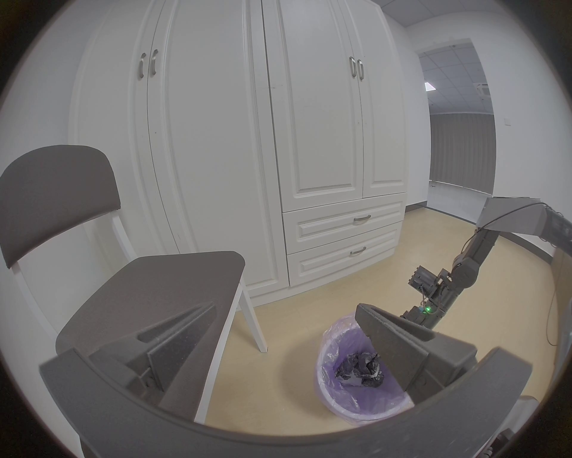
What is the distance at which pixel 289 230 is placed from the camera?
60.0 centimetres

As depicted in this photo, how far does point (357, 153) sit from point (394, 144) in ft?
0.928

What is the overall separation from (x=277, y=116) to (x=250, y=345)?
0.840 metres

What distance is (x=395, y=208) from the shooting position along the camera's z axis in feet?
2.565

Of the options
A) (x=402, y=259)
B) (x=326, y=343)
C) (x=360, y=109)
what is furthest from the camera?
(x=402, y=259)

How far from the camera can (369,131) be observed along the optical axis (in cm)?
56.3

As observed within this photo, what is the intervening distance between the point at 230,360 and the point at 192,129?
2.630ft

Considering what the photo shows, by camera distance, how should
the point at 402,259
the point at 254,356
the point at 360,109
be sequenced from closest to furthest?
the point at 254,356
the point at 360,109
the point at 402,259

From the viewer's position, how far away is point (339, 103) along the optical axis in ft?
1.575

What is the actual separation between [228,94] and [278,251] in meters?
0.583

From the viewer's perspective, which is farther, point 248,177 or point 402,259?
point 402,259

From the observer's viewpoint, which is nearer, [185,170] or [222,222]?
[185,170]

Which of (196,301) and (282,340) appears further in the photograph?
(282,340)

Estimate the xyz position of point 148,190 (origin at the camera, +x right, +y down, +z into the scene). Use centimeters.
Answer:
(-43.6, -12.2, 38.5)

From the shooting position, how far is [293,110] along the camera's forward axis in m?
0.446

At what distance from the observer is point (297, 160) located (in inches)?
20.33

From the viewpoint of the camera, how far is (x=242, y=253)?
0.572 metres

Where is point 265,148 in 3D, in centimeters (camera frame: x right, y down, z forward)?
(-6.5, -26.3, 46.7)

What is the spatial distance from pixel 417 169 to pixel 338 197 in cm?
174.8

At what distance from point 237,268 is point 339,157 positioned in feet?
1.799

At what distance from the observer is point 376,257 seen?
2.868ft

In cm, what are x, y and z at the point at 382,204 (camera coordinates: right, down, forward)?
(51.2, -13.3, 72.8)

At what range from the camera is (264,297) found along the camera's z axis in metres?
0.691
